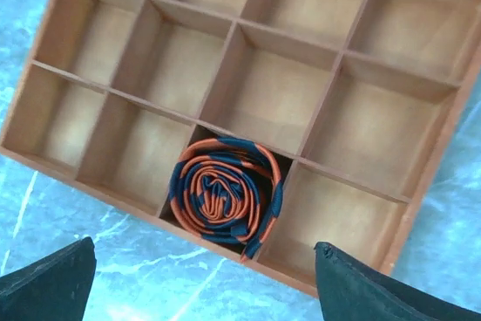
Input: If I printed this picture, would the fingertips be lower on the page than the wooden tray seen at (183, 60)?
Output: Yes.
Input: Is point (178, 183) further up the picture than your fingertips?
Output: Yes.
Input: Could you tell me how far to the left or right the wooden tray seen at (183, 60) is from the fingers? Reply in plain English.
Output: The left-right offset of the wooden tray seen at (183, 60) with respect to the end effector is 1.0 in left.
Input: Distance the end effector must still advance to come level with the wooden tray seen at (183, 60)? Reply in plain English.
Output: The approach depth from the fingertips to the wooden tray seen at (183, 60) is about 9.6 in.
